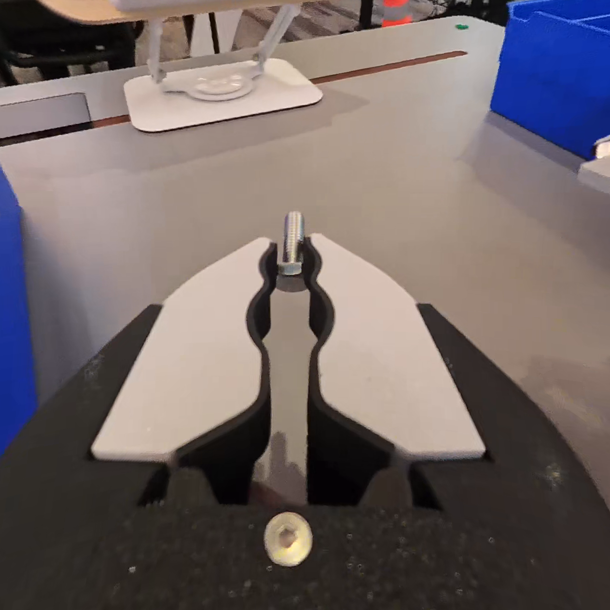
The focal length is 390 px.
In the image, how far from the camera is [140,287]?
259mm

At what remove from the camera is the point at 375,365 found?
8.0cm

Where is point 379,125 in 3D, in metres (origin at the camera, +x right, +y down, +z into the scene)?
(0.081, -0.198, 0.408)

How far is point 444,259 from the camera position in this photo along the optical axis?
278mm

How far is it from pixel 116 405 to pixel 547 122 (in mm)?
461

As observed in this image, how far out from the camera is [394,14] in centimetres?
165.3

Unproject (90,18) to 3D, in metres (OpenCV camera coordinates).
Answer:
(-0.172, -0.232, 0.285)

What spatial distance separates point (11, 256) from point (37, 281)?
31mm

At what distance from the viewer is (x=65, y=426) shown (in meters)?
0.068

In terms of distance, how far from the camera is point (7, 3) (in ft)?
4.055

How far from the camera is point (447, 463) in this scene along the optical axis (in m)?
0.065

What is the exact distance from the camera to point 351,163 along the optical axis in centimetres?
35.9

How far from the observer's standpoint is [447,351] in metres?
0.084

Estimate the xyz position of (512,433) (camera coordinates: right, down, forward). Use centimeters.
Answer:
(3.5, 2.1, 6.9)
